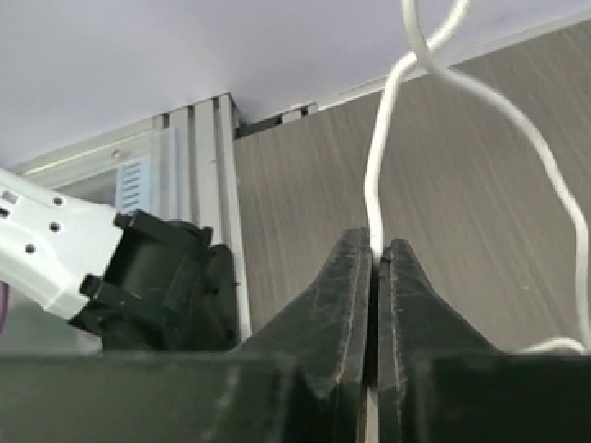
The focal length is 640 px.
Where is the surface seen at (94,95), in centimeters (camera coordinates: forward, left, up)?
(70.6, 21.1, 13.5)

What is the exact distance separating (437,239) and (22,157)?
0.49 metres

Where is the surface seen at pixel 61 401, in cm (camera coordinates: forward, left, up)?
(3.6, 1.2, -0.9)

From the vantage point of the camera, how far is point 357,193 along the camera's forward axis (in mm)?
579

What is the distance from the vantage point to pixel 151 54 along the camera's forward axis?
0.67 metres

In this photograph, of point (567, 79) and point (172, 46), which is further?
point (172, 46)

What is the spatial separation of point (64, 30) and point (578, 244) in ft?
1.68

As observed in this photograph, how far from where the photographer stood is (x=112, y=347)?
420 millimetres

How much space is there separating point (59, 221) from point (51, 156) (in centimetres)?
37.6

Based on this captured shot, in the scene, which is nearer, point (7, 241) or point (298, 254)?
point (7, 241)

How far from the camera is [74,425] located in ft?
0.12

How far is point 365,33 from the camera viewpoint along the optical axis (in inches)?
26.65

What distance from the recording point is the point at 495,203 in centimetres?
52.1

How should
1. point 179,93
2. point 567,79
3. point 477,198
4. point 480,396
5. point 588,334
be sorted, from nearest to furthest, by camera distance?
point 480,396 < point 588,334 < point 477,198 < point 567,79 < point 179,93

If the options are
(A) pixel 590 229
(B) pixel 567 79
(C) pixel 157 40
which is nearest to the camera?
(A) pixel 590 229

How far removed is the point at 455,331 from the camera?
8.8 cm

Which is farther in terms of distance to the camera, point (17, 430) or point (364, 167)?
point (364, 167)

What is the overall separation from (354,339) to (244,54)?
2.066ft

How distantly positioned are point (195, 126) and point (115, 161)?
9.2cm

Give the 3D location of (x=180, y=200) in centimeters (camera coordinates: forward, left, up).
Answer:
(64.5, 10.9, 2.2)

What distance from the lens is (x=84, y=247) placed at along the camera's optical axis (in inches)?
15.93

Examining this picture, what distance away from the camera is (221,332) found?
0.51 m

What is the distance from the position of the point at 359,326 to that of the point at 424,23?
0.64 metres
